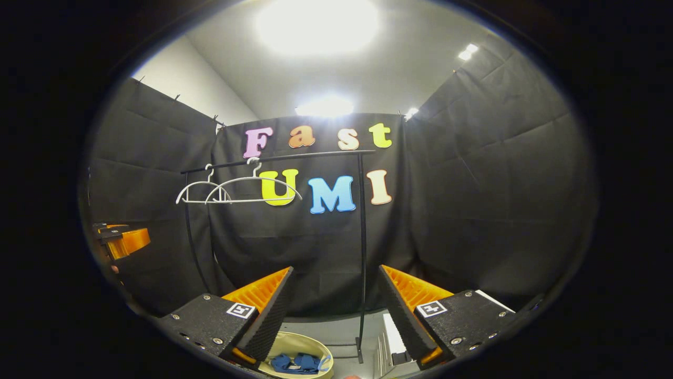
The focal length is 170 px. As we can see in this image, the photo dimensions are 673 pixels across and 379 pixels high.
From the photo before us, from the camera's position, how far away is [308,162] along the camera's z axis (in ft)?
4.21

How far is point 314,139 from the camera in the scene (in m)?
1.33

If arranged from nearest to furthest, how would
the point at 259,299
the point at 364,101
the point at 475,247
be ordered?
the point at 259,299, the point at 475,247, the point at 364,101

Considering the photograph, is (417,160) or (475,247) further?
(417,160)

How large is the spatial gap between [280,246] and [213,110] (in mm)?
2118

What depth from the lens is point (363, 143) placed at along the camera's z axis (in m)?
1.34

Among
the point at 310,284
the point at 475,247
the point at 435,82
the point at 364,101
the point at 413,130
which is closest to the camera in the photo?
the point at 475,247

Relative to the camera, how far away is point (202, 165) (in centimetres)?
105.2

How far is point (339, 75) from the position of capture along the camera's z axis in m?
1.90

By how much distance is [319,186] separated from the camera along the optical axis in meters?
1.26

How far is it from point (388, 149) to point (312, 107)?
6.838 feet

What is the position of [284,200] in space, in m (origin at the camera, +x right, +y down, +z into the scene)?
(-0.382, 0.063, 1.166)

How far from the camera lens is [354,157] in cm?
131.6

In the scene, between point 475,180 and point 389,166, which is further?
point 389,166

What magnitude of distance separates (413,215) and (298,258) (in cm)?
88.1

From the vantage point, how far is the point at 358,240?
115.4 centimetres

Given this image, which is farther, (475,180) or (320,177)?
(320,177)

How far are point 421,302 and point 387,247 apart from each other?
117.9cm

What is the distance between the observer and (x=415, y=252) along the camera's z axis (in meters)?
1.05

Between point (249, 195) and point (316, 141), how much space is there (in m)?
0.73

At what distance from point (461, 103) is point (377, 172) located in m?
0.86

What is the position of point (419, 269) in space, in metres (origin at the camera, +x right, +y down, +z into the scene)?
(0.599, 0.636, 1.009)

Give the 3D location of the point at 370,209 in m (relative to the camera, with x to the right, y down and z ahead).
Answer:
(0.244, 0.135, 1.222)
